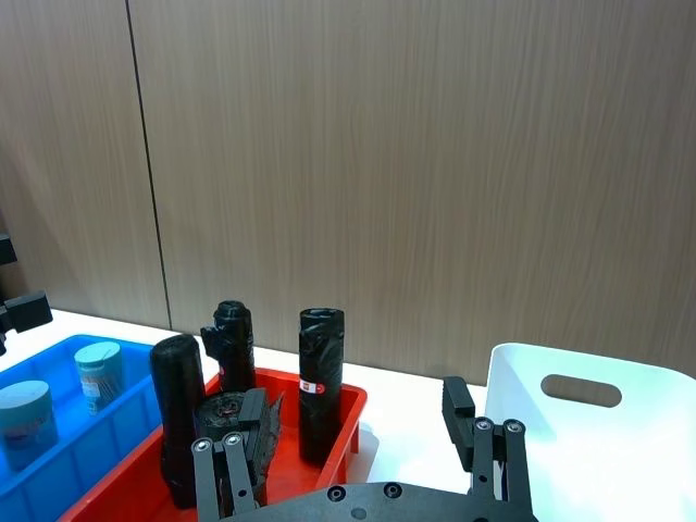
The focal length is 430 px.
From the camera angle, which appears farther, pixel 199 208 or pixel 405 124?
pixel 199 208

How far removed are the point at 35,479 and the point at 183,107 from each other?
479mm

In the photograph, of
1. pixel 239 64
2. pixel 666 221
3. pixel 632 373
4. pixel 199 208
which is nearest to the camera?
pixel 632 373

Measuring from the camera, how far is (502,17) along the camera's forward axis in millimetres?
458

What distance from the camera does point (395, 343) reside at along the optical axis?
0.62 m

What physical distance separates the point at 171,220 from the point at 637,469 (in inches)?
26.96

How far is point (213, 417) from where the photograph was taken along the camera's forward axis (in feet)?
0.90

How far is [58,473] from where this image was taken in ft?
1.23

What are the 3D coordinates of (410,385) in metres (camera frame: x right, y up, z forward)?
(0.090, -0.174, 0.599)

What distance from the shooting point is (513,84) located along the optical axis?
47.4 cm

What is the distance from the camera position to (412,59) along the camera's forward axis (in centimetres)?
49.9

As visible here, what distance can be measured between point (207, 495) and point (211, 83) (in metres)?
0.58

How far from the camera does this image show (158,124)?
631mm

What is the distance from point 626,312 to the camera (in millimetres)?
508

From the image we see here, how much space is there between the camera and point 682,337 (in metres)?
0.50

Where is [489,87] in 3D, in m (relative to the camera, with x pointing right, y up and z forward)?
(0.163, 0.198, 0.483)

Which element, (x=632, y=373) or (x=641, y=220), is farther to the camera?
(x=641, y=220)

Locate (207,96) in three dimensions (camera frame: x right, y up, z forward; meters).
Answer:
(-0.194, 0.231, 0.595)

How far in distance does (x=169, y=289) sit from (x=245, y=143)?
11.40 inches

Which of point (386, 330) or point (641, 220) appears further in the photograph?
point (386, 330)

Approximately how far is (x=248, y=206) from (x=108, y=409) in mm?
318

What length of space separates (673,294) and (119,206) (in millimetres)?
786

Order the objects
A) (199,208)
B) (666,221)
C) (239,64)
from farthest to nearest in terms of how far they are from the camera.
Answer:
(199,208), (239,64), (666,221)
